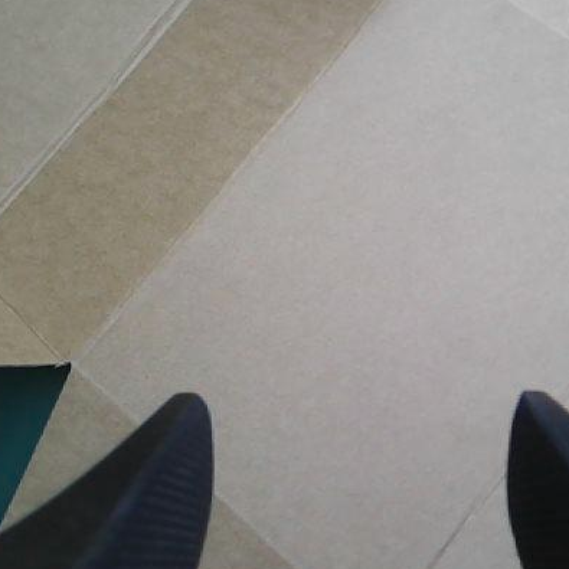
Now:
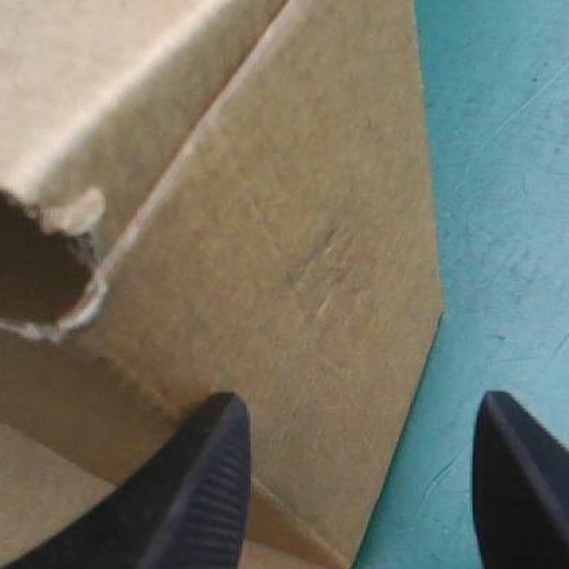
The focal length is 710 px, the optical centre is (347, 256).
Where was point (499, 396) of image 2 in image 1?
on the gripper
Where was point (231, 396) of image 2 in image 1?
on the gripper
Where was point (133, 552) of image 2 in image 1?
on the gripper
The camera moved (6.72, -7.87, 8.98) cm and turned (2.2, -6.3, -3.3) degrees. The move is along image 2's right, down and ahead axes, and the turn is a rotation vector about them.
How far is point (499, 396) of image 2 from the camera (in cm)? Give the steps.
Match in image 1: it moves with the camera, so can't triangulate
Estimated depth ≈ 11.6 cm
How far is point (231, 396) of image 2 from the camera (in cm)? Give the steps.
Match in image 1: it moves with the camera, so can't triangulate
Estimated depth ≈ 11.5 cm
